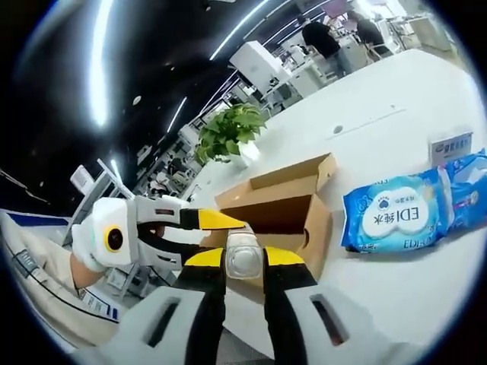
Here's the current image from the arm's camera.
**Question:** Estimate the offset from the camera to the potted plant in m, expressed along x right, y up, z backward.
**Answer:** (-0.069, 0.218, -0.678)

